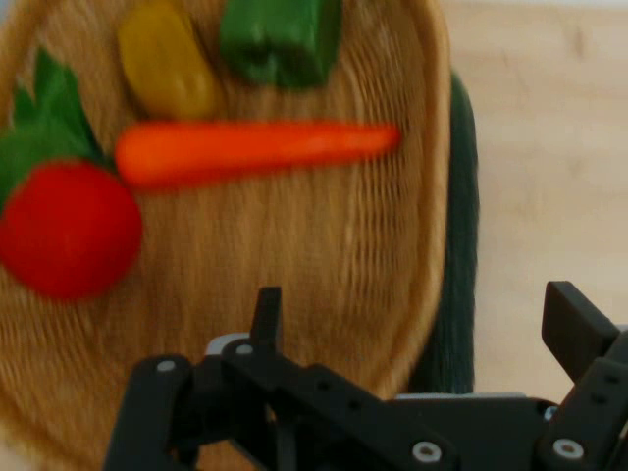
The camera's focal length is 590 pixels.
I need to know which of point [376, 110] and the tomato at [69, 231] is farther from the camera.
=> I'd go with point [376, 110].
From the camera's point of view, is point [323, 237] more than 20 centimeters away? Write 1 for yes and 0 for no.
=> 1
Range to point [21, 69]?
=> It's roughly 37.4 centimeters from the lens.
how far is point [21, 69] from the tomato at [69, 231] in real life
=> Roughly 12.2 centimeters.
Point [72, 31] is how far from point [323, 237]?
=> It comes to 20.9 centimeters.
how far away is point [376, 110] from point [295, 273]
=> They're about 11.7 centimeters apart.
